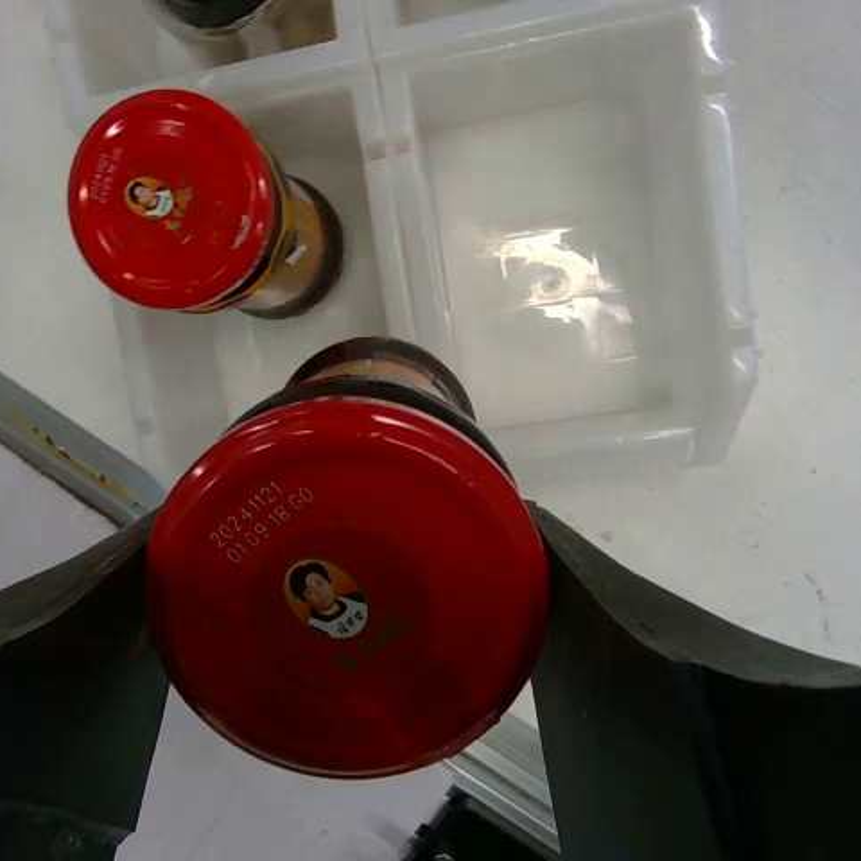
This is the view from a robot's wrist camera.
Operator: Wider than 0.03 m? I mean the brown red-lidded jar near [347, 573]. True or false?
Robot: True.
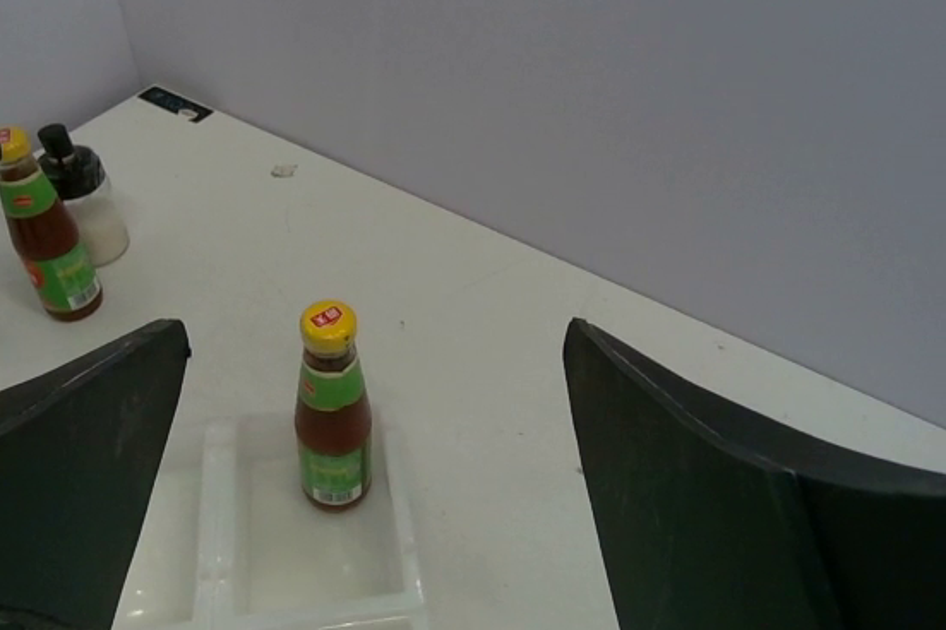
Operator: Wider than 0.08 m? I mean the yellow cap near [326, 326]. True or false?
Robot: False.
